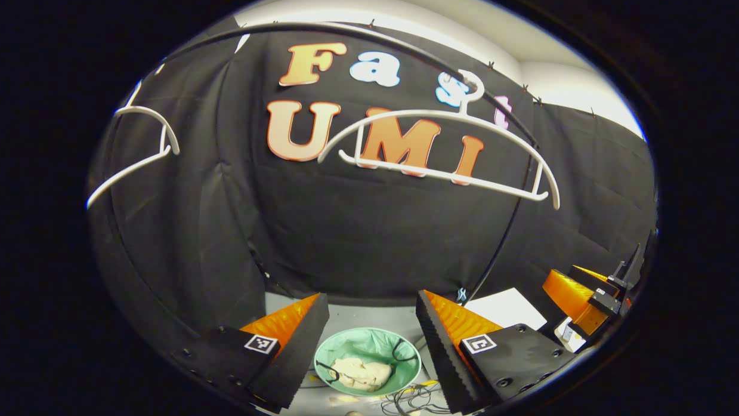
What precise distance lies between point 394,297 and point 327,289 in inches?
17.79

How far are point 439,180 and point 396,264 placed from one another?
0.56 m

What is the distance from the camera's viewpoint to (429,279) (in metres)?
1.04

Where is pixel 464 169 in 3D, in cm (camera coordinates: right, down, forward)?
(44.5, -20.9, 80.2)

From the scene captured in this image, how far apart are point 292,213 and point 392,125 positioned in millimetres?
652

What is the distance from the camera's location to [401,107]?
0.71 metres

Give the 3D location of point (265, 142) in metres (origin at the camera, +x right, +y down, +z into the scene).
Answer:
(-0.472, -0.336, 0.725)

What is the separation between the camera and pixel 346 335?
0.64 meters

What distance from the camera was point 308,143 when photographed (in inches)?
29.29

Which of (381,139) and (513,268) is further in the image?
(513,268)

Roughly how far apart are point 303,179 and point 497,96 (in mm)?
1129

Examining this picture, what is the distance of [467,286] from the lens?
1.06 m

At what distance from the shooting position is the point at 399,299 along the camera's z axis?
1.18m

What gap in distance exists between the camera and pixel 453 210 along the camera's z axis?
858mm

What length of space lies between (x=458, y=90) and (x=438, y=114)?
30.63 inches

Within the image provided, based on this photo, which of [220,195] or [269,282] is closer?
[220,195]

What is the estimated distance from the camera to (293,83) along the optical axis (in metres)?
0.61

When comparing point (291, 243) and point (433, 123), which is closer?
point (433, 123)

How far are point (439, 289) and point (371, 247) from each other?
601mm

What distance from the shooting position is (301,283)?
109.1 cm

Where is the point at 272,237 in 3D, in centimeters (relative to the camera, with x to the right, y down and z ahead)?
(-52.7, 18.2, 93.4)
